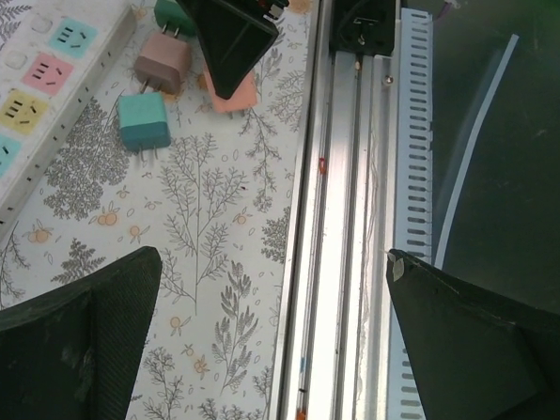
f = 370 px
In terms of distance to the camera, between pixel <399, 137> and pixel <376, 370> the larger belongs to pixel <399, 137>.
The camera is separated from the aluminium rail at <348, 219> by 358 millimeters.
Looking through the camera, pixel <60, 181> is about 329 millimeters away.
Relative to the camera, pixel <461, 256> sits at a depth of 363 millimeters.
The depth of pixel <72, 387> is 85 millimeters.
